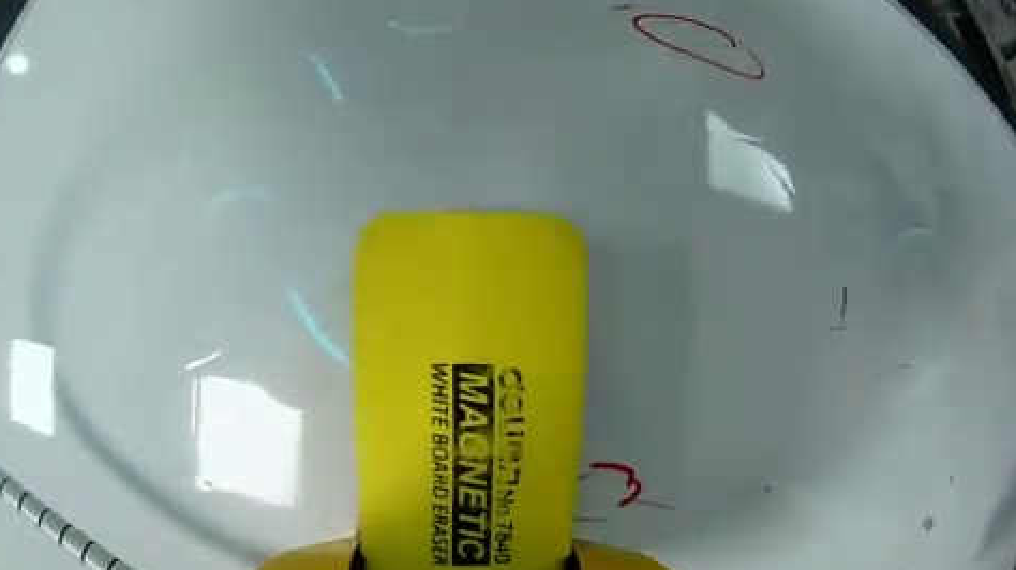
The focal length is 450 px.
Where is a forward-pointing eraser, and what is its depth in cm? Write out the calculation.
Location: (472, 406)
Endpoints: (356, 439), (584, 439)
Span in the image = 584 - 356 = 228 px
True span ≈ 4.5 cm
Distance from the camera = focal length × true span / span in the image = 450 × 4.5 / 228 = 8.9 cm
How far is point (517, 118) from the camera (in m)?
0.120
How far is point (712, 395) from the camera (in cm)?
12.0
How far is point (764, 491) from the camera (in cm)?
12.0
